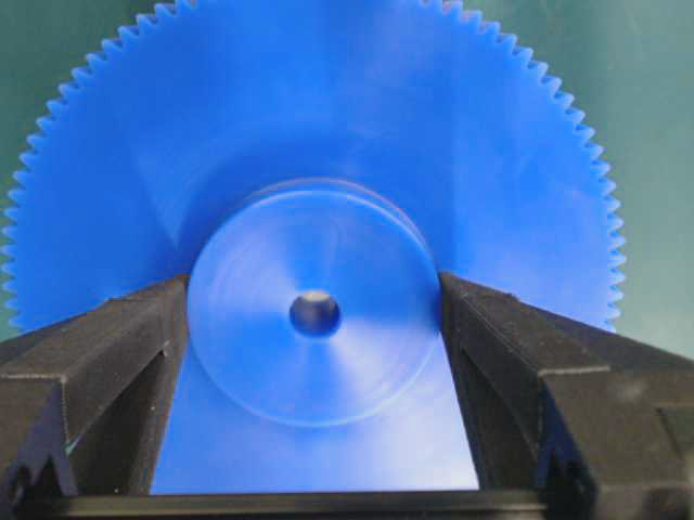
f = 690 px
measured depth of the spot at [308, 250] - 15.7 cm.
the spot at [682, 102] vs the spot at [453, 330] depth delta - 9.3 cm.
sensor-to-spot at [125, 452] distance - 12.8 cm.
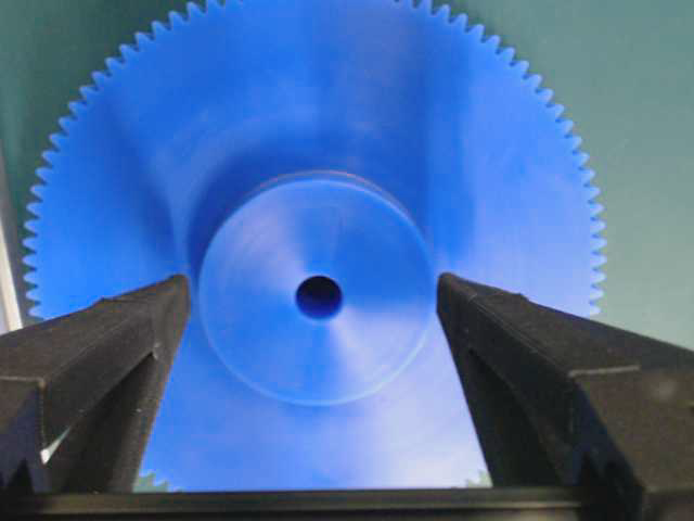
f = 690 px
measured depth of the spot at [102, 117] - 16.9 cm.
sensor-to-spot at [375, 245] distance - 17.3 cm.
